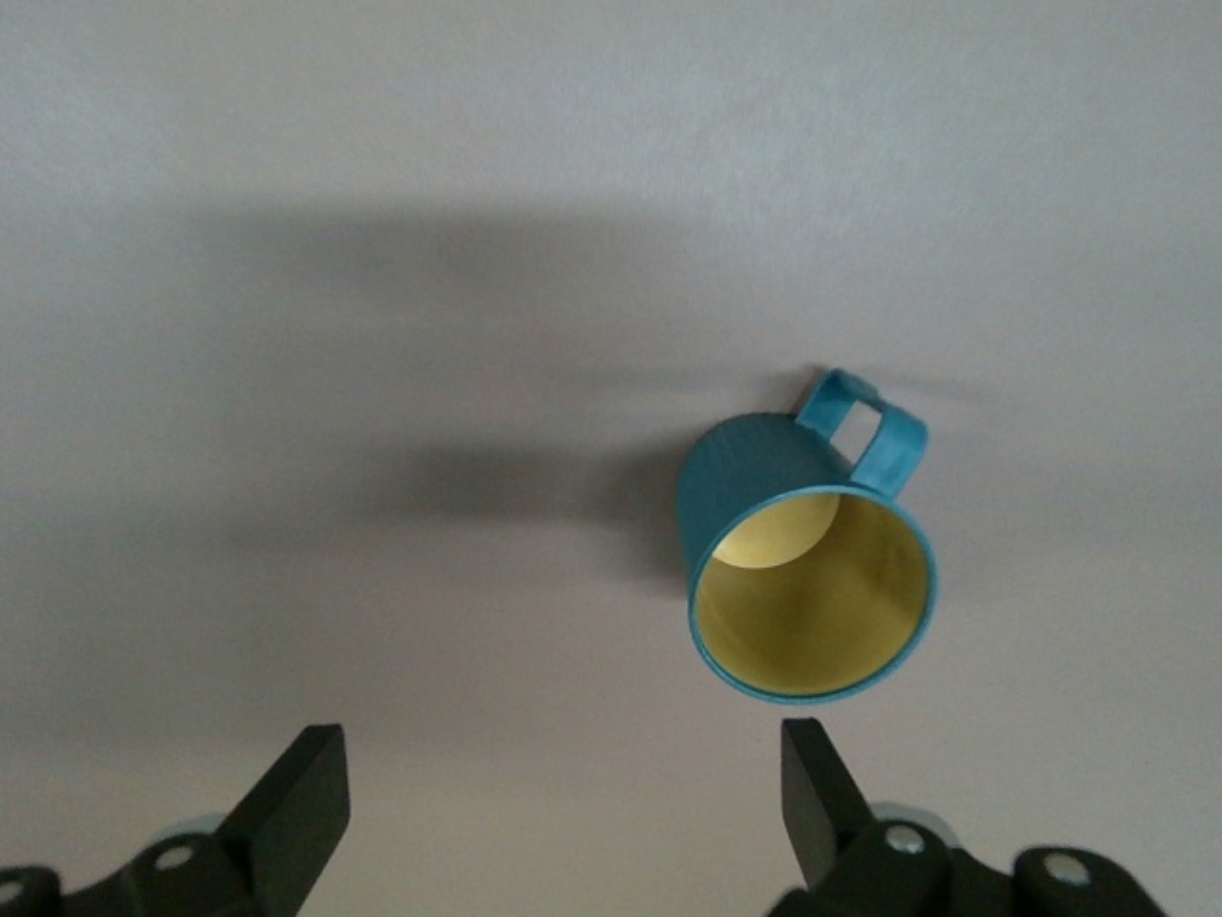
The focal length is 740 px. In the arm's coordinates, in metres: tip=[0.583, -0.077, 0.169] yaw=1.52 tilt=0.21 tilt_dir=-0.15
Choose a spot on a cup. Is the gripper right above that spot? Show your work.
Cup: at (812, 574)
Going straight down, the gripper lands at: (595, 468)
Gap right in the image ≈ 0.094 m
Gap up in the image ≈ -0.039 m
Image right, in the arm's axes = (cos(yaw), sin(yaw)) = (cos(1.52), sin(1.52)) = (0.051, 0.999)
Image up, in the arm's axes = (-sin(yaw), cos(yaw)) = (-0.999, 0.051)
Move = gap right * image right + gap up * image up = 0.094 * (0.051, 0.999) + (-0.039) * (-0.999, 0.051) = (0.044, 0.092) m
New position = tip + move = (0.583, -0.077) + (0.044, 0.092) = (0.627, 0.015) m
Distance to move = sqrt(0.044^2 + 0.092^2) = 0.102 m
Lined up (within 0.02 m)? 0.102 >= 0.02, so no
